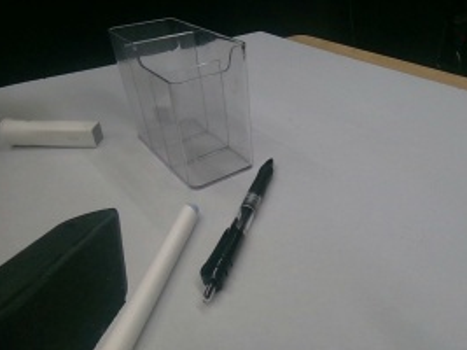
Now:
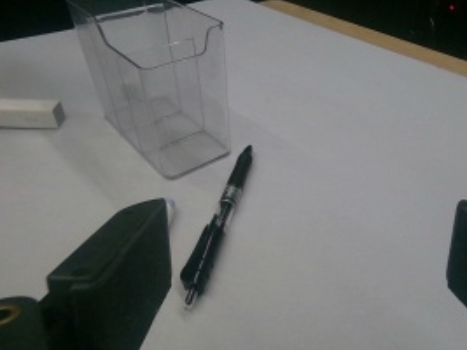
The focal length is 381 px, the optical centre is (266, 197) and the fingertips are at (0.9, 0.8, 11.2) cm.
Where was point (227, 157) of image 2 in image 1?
[249, 170]
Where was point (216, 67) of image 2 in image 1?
[238, 84]
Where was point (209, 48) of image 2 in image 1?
[232, 65]
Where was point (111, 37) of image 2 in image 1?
[145, 59]
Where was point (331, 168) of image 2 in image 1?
[352, 179]
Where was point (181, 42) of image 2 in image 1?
[208, 63]
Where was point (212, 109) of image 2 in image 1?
[236, 124]
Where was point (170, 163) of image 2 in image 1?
[196, 175]
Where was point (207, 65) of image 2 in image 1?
[231, 81]
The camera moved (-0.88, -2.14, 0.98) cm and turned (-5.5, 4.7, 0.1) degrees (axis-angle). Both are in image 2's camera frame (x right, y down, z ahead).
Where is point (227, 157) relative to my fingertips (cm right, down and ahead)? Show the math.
In image 1: (249, 170)
Lens distortion: small
With the camera's turn undone = (249, 170) rotated by (5.5, -4.7, -0.1) degrees = (217, 133)
Disparity in y = 133 - 157 = -24 px
Pixels from centre = 133 - 197 = -64 px
Depth = (focal length * move down - pixels from centre * move ahead) / disparity = (381 * (-2.14) - (-64) * 0.98) / (-24) = (-815.34 - (-62.72)) / (-24) = -752.62 / (-24) = 31.4 cm
Right of the camera = (x - centre x) * depth / focal length = (227 - 266) * 31.4 / 381 = -3.2 cm
Down from the camera = (y - centre y) * depth / focal length = (157 - 197) * 31.4 / 381 = -3.3 cm
Offset = (right, down, depth) - fingertips = (-3.2, -3.3, 31.4) - (0.9, 0.8, 11.2) = (-4.1, -4.1, 20.2) cm
If I closed now, would that point be between the fingertips? no
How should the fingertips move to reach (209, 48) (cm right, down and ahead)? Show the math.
In image 1: (232, 65)
Lens distortion: small
With the camera's turn undone = (232, 65) rotated by (5.5, -4.7, -0.1) degrees = (198, 21)
Disparity in y = 21 - 48 = -27 px
Pixels from centre = 21 - 197 = -176 px
Depth = (focal length * move down - pixels from centre * move ahead) / disparity = (381 * (-2.14) - (-176) * 0.98) / (-27) = (-815.34 - (-172.48)) / (-27) = -642.86 / (-27) = 23.8 cm
Right of the camera = (x - centre x) * depth / focal length = (209 - 266) * 23.8 / 381 = -3.6 cm
Down from the camera = (y - centre y) * depth / focal length = (48 - 197) * 23.8 / 381 = -9.3 cm
Offset = (right, down, depth) - fingertips = (-3.6, -9.3, 23.8) - (0.9, 0.8, 11.2) = (-4.5, -10.1, 12.6) cm
If I closed now, would that point be between the fingertips? no
